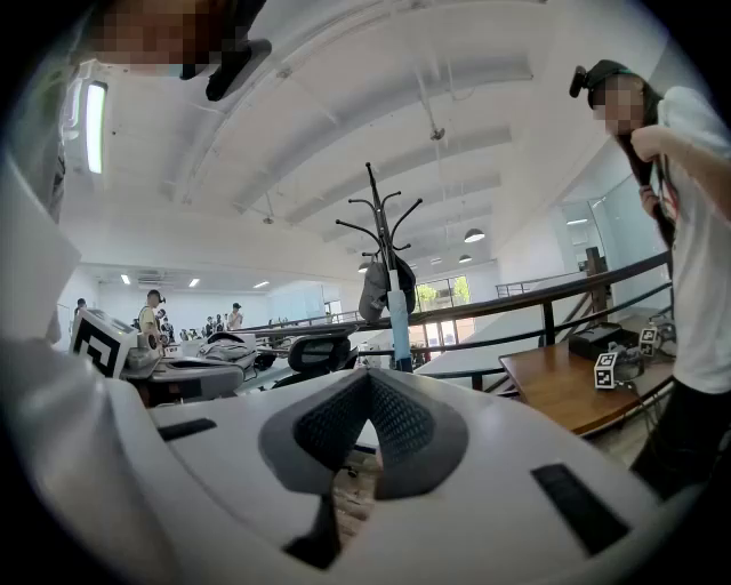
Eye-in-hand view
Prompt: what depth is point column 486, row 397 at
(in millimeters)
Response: ~62 millimeters

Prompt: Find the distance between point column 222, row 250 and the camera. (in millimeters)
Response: ~3564 millimeters

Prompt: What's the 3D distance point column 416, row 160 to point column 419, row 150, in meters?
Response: ~0.235 meters

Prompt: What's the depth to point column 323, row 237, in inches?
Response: ~203.5 inches

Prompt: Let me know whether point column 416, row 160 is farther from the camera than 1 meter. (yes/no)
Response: yes

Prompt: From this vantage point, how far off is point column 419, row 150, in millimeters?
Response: ~2674 millimeters

